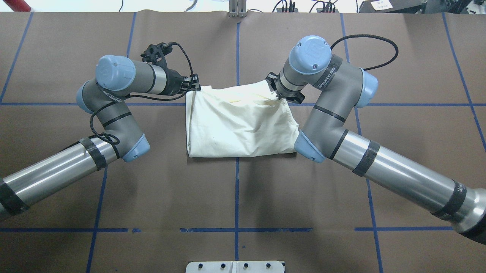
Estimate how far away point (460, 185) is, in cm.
49.6
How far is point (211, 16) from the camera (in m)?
1.032
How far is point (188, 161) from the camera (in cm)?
82.6
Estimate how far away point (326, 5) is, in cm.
113.4
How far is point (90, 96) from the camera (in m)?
0.633
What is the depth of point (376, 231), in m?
0.762
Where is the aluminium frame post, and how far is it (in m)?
(237, 8), 0.992 m
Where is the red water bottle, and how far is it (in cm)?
(16, 5), 112.3 cm
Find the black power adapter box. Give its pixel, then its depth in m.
(366, 6), 1.122 m
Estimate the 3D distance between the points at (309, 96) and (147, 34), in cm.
63.7
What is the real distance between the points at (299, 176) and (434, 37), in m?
0.766
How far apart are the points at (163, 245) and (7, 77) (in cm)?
81.2
